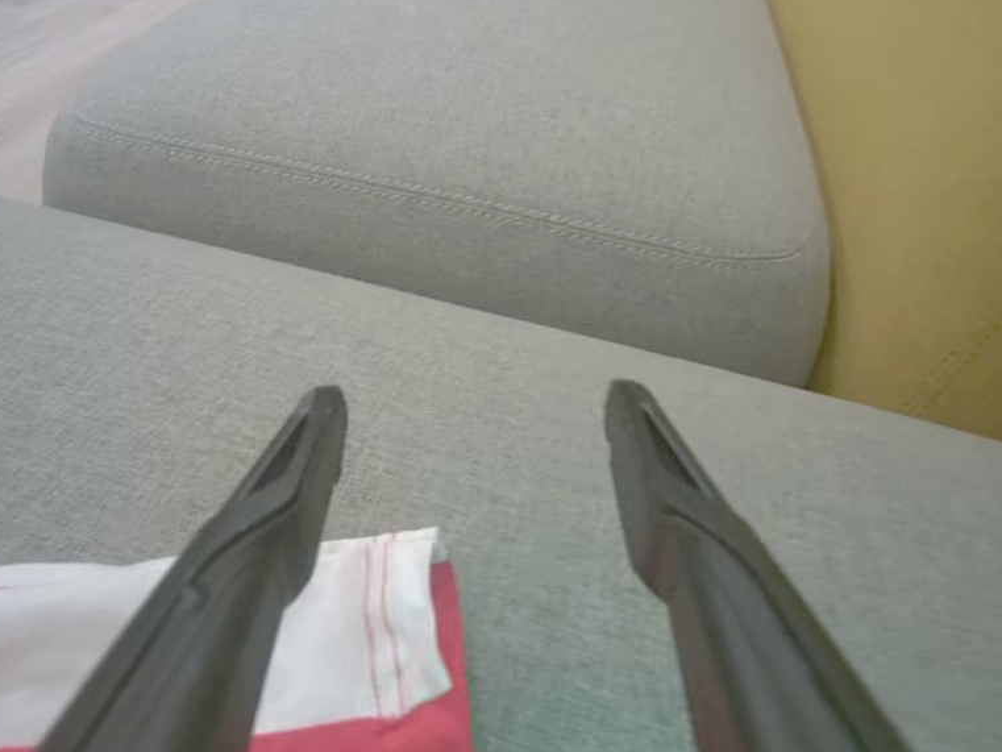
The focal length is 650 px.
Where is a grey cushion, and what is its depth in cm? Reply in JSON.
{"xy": [469, 117], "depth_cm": 42.2}
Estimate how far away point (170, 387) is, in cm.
21.6
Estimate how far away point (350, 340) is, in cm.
24.9
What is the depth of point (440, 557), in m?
0.17
